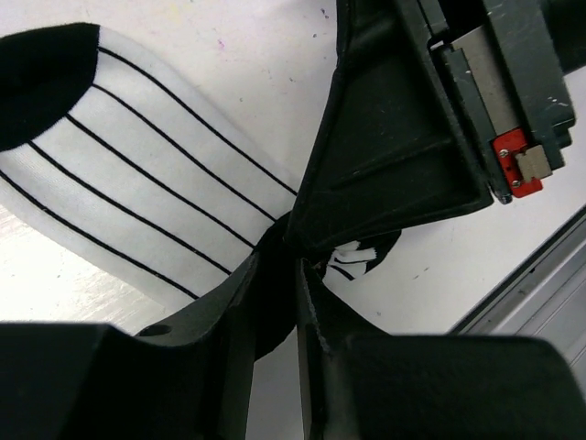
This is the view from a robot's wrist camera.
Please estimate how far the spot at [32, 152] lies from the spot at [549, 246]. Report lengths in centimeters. 28cm
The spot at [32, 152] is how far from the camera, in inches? 6in
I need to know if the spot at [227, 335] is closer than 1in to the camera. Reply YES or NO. NO
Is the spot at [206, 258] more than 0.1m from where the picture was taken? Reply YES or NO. YES
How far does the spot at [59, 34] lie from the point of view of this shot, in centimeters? 15cm
